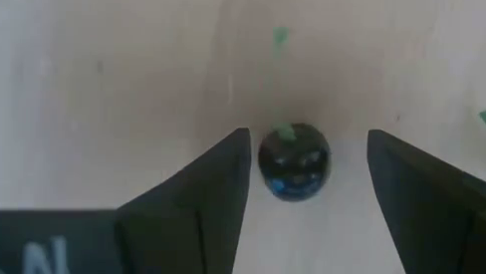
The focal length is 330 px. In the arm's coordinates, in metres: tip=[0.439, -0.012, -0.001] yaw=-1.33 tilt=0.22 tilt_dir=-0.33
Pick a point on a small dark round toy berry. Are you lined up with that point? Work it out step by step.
Small dark round toy berry: pixel (294, 160)
Where the gripper would land: (303, 148)
Error right in the picture ≈ -0.004 m
Error up in the picture ≈ -0.001 m
Picture right, in the arm's axes = (cos(yaw), sin(yaw)) = (cos(-1.33), sin(-1.33)) = (0.238, -0.971)
Picture up, in the arm's axes = (-sin(yaw), cos(yaw)) = (0.971, 0.238)
Move = error right * picture right + error up * picture up = -0.004 * (0.238, -0.971) + (-0.001) * (0.971, 0.238) = (-0.002, 0.004) m
New position = tip + move = (0.439, -0.012) + (-0.002, 0.004) = (0.437, -0.008) m
Distance to move = sqrt((-0.002)^2 + 0.004^2) = 0.004 m
Lined up (within 0.02 m)? 0.004 < 0.02, so yes
